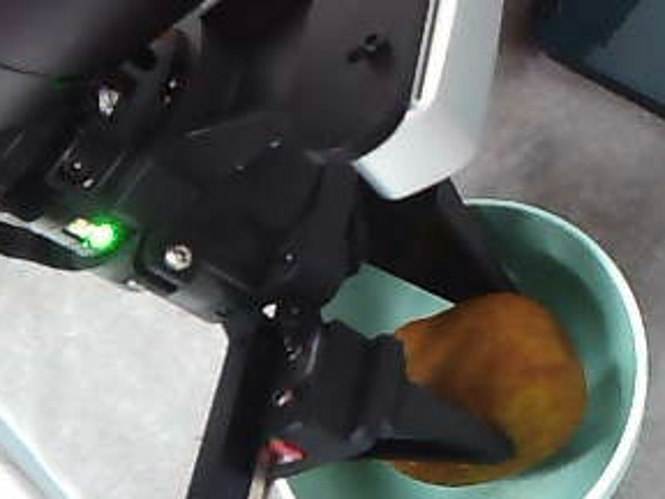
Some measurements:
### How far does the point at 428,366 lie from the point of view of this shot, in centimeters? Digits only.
29.8

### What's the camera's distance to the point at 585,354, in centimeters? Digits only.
32.1

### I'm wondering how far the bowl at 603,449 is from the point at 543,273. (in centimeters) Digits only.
5.9

